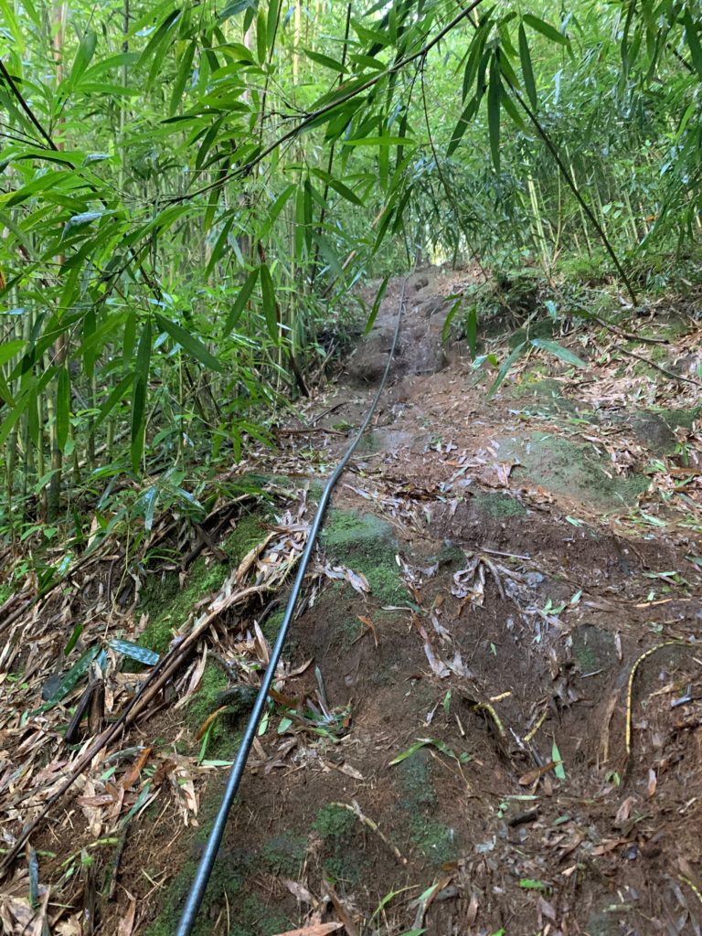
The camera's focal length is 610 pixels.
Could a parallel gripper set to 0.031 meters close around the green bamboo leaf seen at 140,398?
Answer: yes
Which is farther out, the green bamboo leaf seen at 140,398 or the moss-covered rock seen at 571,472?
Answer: moss-covered rock
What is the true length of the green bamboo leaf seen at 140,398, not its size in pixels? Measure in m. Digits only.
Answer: 0.24
